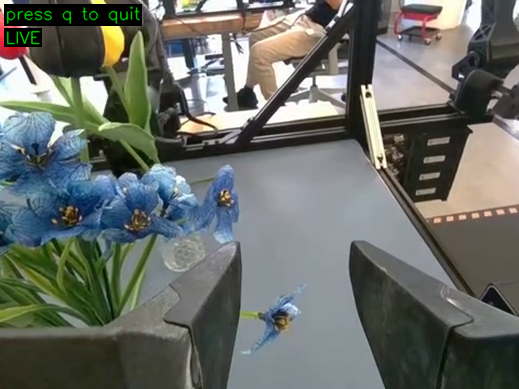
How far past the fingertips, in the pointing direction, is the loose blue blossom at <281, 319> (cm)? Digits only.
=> 0.8
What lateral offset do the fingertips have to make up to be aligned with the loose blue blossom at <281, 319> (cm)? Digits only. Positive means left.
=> 0.3
